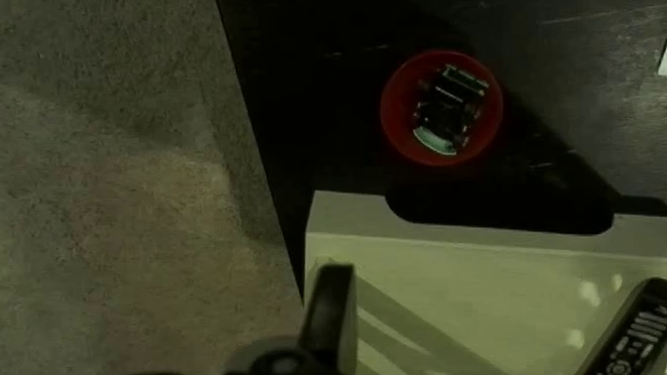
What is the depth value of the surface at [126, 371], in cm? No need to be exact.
160 cm

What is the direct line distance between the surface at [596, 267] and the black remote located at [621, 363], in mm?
124 mm

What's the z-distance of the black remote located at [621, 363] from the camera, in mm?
773 mm

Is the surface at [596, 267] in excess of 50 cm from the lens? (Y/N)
Y

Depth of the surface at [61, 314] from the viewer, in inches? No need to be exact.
60 in

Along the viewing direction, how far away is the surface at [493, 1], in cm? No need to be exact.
70 cm

